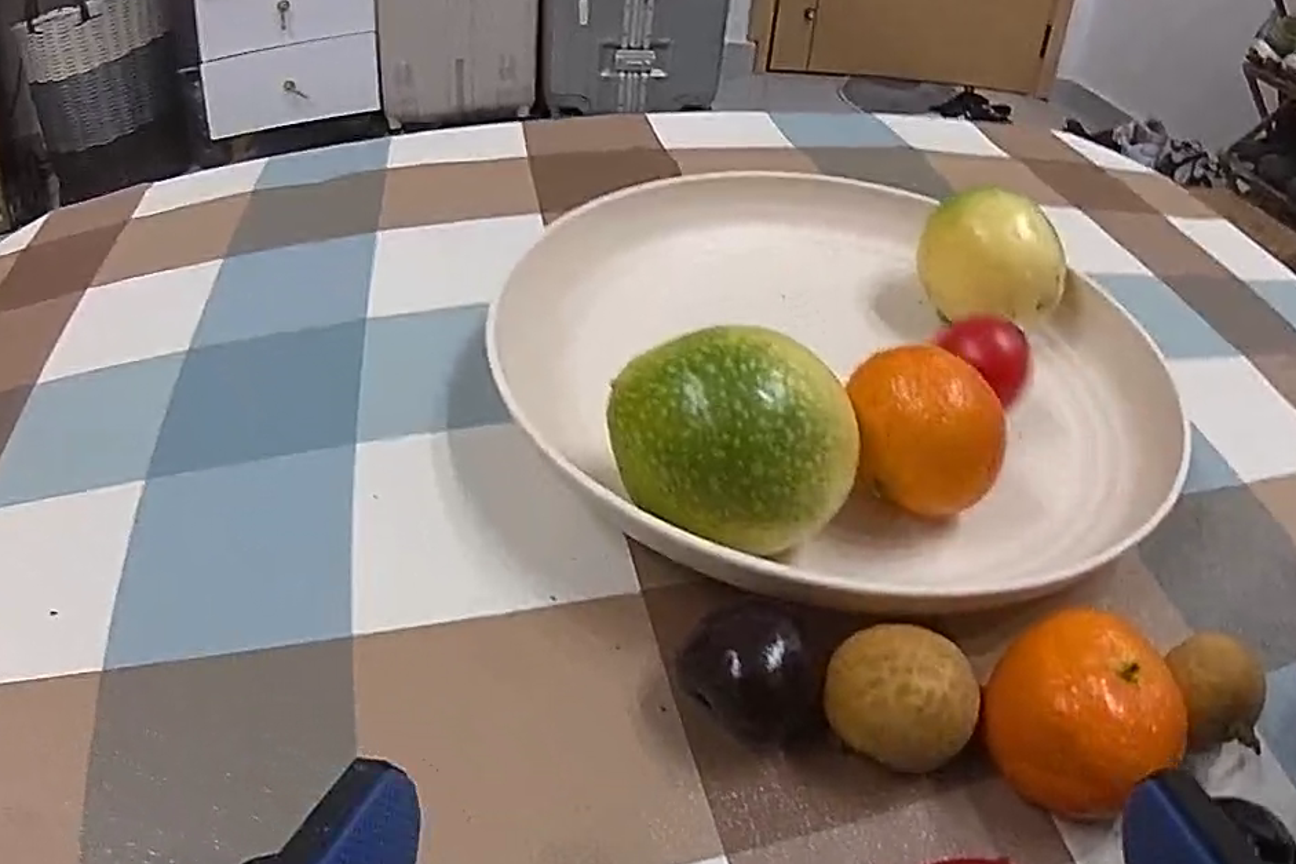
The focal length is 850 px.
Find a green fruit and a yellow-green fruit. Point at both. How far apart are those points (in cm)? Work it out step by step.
Green fruit: at (734, 433), depth: about 18.7 cm
Yellow-green fruit: at (902, 702), depth: about 17.0 cm
Difference in the image plane: about 6.7 cm
Depth difference = 18.7 - 17.0 = 1.7 cm
Distance = sqrt(difference in the image plane^2 + depth difference^2) = sqrt(6.7^2 + 1.7^2) = 6.9 cm
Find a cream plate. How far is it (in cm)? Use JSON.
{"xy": [810, 259], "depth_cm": 33.5}
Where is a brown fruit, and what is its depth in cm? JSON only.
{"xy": [1223, 682], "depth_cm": 18.4}
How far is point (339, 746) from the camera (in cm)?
17.1
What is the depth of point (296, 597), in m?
0.20
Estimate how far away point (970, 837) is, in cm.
17.7
